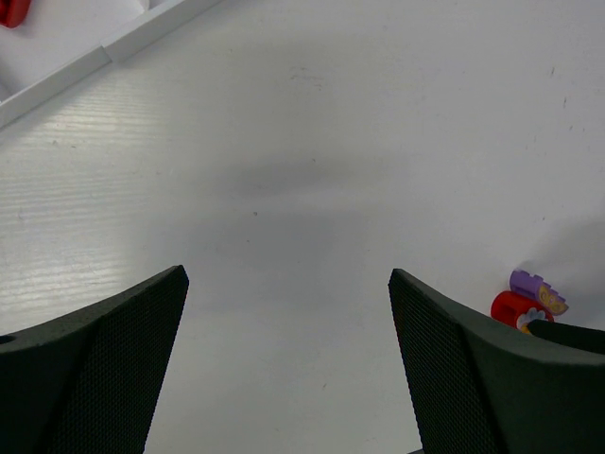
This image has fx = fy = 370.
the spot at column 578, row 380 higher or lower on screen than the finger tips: Lower
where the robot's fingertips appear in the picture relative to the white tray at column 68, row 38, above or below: Below
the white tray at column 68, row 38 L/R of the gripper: Left
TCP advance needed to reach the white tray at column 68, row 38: 15.5 cm
